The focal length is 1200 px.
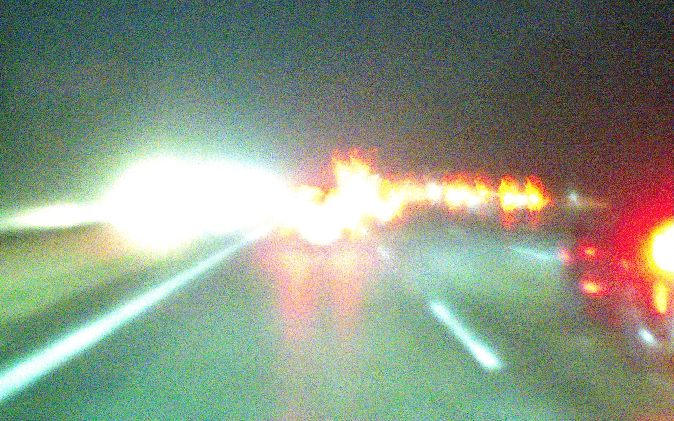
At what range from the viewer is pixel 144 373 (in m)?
10.1

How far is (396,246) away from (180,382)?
1924cm

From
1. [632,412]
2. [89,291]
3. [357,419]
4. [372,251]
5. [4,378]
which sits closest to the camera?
[357,419]

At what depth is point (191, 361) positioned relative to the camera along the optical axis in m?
10.8

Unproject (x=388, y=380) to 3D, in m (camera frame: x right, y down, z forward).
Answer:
(0.44, 1.41, 9.81)

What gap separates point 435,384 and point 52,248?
8.28 metres

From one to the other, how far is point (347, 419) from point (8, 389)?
9.44 feet

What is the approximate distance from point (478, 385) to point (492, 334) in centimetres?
359

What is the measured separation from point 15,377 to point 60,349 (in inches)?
65.0

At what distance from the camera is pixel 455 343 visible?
1205cm

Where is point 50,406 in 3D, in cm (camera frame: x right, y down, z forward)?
(-205, 143, 867)

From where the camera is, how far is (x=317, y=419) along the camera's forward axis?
27.0 feet

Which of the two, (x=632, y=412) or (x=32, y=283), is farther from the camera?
(x=32, y=283)

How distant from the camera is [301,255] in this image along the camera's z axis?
28761mm

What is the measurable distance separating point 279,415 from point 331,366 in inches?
87.6

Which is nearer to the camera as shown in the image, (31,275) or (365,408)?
(365,408)

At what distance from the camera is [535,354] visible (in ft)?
39.2

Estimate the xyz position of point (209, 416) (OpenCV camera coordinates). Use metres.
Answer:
(-0.85, 1.43, 8.21)

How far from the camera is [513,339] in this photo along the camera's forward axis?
41.6 ft

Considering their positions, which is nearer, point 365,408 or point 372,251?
point 365,408

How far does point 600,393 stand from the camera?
31.0 ft

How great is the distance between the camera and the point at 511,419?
8.27 metres

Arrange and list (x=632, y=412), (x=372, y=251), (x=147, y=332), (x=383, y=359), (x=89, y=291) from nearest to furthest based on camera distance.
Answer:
(x=632, y=412)
(x=383, y=359)
(x=147, y=332)
(x=89, y=291)
(x=372, y=251)
